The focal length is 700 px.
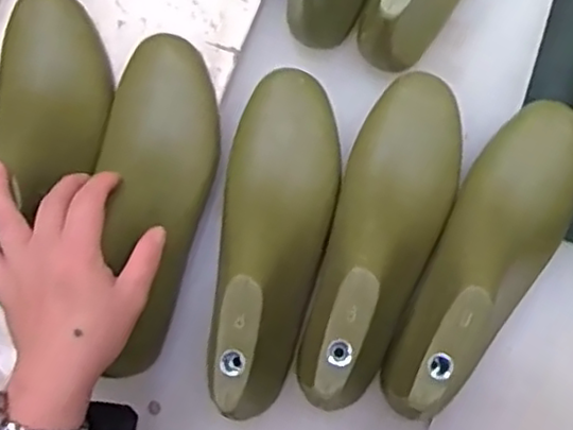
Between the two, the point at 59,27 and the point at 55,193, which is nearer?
the point at 55,193

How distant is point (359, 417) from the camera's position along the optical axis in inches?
20.01

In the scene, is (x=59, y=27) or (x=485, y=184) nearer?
(x=485, y=184)

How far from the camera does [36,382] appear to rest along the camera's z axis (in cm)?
40.5

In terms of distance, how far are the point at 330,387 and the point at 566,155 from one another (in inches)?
9.40

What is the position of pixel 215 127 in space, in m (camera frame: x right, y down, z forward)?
(-0.054, -0.066, 0.538)

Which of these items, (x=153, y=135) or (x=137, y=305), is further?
(x=153, y=135)

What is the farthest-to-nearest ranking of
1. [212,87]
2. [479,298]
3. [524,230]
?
1. [212,87]
2. [524,230]
3. [479,298]

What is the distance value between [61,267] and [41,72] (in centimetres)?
19.3

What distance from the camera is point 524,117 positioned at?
19.90 inches

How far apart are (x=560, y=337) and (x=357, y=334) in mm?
184

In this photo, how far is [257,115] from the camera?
1.700ft

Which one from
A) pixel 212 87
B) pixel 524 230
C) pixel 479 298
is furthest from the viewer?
pixel 212 87

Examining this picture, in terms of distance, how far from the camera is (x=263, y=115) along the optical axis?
515mm

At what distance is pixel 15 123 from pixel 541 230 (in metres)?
0.39

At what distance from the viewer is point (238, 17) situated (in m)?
0.57

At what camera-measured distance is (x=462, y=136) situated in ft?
1.75

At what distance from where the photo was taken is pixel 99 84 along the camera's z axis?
0.56 metres

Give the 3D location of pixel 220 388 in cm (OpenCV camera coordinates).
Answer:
(-4.1, 10.7, 43.5)

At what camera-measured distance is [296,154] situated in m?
0.51

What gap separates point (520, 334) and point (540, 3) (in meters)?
0.27

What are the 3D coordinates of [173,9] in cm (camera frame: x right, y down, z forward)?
(-9.2, -16.9, 58.0)

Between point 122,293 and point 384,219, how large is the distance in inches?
7.06
